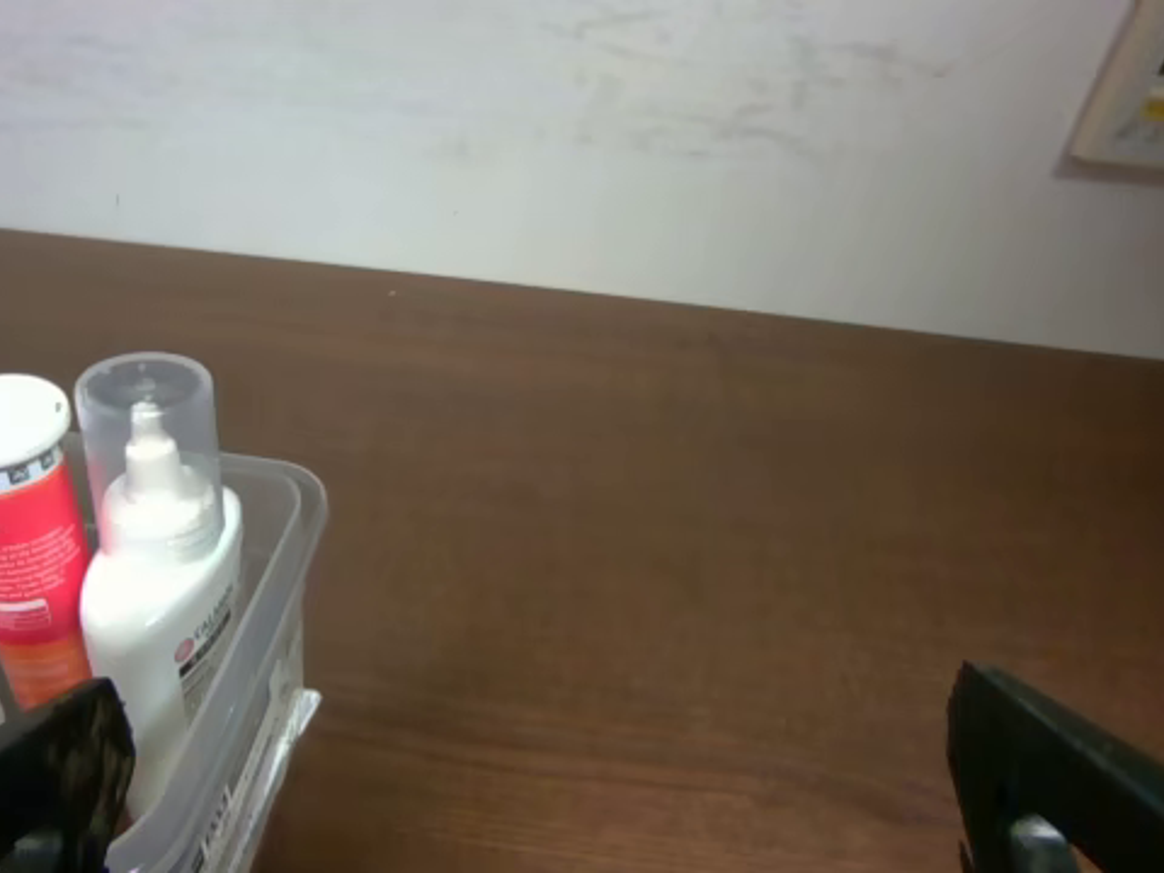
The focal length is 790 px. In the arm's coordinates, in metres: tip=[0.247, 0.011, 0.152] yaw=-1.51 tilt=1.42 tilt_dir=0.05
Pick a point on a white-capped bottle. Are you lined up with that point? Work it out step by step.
White-capped bottle: at (161, 583)
Where the gripper would land, going straight down: below the image
Offset right in the image: about -0.080 m
Offset up in the image: about 0.081 m
Image right, in the arm's axes = (cos(yaw), sin(yaw)) = (cos(-1.51), sin(-1.51)) = (0.061, -0.998)
Image up, in the arm's axes = (-sin(yaw), cos(yaw)) = (0.998, 0.061)
Move = offset right * image right + offset up * image up = -0.080 * (0.061, -0.998) + 0.081 * (0.998, 0.061) = (0.076, 0.085) m
Target = tip + move = (0.247, 0.011) + (0.076, 0.085) = (0.323, 0.096) m
Distance to move = sqrt(0.076^2 + 0.085^2) = 0.114 m
Lined up (within 0.02 m)? 0.114 >= 0.02, so no
